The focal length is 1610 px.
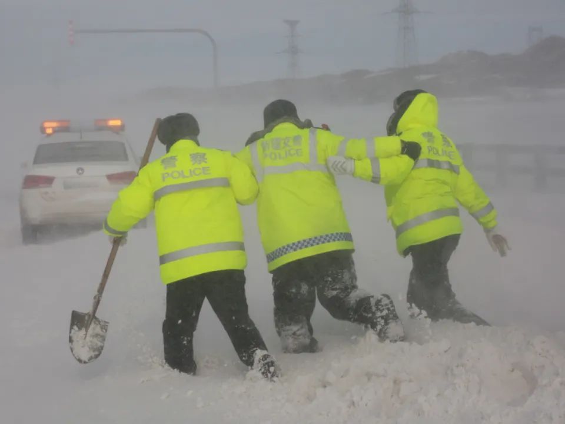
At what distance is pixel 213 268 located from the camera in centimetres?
791

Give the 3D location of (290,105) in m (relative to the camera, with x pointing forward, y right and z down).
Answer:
(8.83, 0.04, -0.58)

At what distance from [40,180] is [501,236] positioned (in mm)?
5238

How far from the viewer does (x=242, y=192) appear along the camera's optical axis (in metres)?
8.19

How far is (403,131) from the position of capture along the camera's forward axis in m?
9.03

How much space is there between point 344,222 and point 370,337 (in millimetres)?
909

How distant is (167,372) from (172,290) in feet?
1.47

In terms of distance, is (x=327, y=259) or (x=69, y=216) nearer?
(x=327, y=259)

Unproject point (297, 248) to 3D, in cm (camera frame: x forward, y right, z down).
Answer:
(848, 8, 19)

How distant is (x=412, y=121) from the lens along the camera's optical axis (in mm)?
8972

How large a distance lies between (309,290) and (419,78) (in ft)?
19.3

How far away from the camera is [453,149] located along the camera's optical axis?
9.14 m

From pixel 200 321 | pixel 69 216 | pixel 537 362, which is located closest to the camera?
pixel 537 362

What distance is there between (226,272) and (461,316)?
5.20 ft

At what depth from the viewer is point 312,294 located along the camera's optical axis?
8.64 m

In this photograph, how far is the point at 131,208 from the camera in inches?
320

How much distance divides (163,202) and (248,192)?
448 mm

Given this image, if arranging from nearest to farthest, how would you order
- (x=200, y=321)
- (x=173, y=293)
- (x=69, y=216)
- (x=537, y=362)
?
1. (x=537, y=362)
2. (x=173, y=293)
3. (x=200, y=321)
4. (x=69, y=216)

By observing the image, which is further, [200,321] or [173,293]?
[200,321]

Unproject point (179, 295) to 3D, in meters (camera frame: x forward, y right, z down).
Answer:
(8.04, -0.51, 0.42)

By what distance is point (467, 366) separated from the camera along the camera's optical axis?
22.4 feet

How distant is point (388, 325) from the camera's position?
8057 millimetres

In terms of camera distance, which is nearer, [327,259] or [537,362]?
[537,362]
